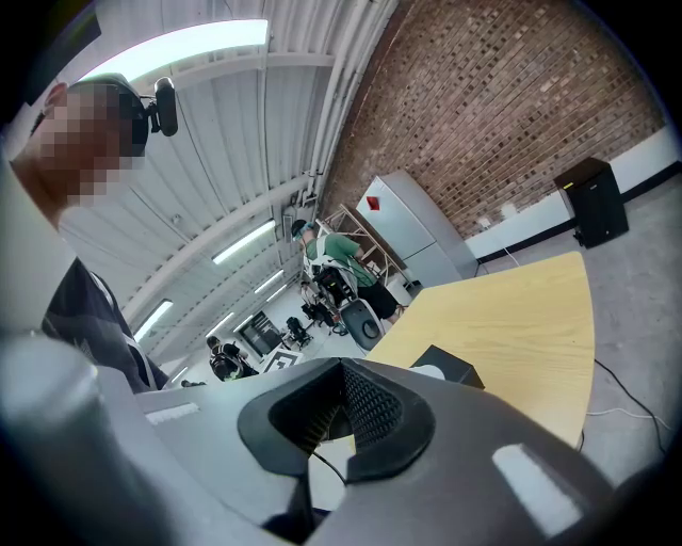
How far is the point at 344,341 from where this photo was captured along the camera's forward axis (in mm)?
3101

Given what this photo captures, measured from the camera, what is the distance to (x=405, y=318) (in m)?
0.613

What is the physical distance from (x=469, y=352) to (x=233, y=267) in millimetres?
4087

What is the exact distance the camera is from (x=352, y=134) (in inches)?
67.03

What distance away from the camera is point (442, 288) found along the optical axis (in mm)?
580

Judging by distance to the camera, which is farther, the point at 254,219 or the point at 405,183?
the point at 254,219

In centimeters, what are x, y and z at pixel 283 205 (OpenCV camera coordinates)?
(-112.1, -140.8, 291.2)

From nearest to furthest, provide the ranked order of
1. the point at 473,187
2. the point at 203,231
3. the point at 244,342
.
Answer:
the point at 473,187, the point at 203,231, the point at 244,342

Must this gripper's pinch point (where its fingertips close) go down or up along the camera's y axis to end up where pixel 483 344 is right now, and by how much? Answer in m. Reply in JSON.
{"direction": "down", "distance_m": 0.089}

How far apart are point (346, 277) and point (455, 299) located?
81.2 centimetres

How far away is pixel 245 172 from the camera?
166.9 cm

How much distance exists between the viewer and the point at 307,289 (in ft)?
13.981

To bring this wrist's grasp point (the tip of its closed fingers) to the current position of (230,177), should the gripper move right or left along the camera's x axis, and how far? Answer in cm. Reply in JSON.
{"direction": "left", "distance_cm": 134.2}

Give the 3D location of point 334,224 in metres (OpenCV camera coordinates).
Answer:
(-0.135, -0.996, 2.965)

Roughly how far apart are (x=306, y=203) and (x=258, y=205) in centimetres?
96.8

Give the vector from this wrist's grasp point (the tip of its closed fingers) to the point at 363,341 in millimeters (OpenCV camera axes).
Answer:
(189, 467, 1132)

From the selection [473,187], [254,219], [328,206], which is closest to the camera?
[473,187]

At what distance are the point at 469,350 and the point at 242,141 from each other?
2.339m

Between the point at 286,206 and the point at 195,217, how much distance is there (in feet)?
5.706

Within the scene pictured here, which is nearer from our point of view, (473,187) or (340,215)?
(473,187)

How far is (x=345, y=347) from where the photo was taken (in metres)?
2.863

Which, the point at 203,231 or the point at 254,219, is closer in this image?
the point at 203,231

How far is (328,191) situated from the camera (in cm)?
277.8

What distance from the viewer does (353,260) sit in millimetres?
1290

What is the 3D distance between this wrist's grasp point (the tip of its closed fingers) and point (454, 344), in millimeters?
370

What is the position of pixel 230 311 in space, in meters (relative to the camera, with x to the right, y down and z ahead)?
(-3.281, 1.033, 4.199)

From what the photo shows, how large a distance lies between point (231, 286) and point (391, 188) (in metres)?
3.957
